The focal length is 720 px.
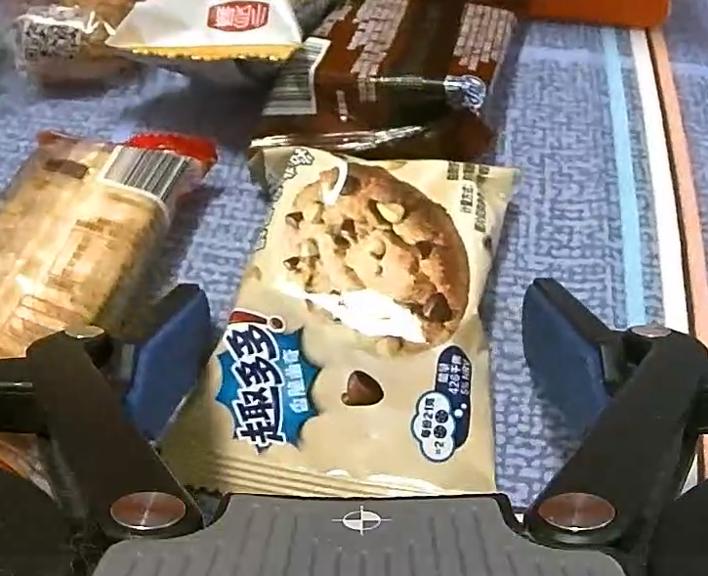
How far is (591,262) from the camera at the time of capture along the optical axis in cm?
17.8

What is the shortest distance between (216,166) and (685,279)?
0.431ft

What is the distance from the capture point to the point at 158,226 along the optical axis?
0.173 m

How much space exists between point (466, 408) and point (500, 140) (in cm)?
9.2

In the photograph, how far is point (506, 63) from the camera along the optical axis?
20.0 cm

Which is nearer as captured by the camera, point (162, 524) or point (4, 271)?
point (162, 524)

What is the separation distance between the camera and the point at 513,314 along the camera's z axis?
171mm

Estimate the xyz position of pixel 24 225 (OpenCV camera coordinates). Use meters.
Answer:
(-0.078, -0.012, 0.161)

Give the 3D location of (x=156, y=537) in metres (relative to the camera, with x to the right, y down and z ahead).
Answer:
(-0.017, 0.022, 0.060)

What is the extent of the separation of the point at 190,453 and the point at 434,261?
0.066 metres

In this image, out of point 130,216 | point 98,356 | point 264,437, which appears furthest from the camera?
point 130,216

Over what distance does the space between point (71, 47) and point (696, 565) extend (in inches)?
8.69

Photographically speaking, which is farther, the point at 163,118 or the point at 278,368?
the point at 163,118

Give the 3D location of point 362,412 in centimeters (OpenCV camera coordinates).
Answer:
(0.2, 2.5, 14.5)

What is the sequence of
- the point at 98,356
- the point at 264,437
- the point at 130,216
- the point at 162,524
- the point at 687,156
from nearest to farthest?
1. the point at 162,524
2. the point at 98,356
3. the point at 264,437
4. the point at 130,216
5. the point at 687,156

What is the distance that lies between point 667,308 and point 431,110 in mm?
79

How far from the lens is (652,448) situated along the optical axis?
7.1 centimetres

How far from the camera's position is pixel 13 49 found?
221 mm

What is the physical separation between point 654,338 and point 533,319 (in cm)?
4.4

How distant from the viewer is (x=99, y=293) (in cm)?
15.6

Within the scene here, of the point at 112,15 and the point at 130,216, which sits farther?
the point at 112,15

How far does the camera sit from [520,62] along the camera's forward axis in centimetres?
22.5

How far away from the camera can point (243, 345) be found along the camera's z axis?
15.2 centimetres
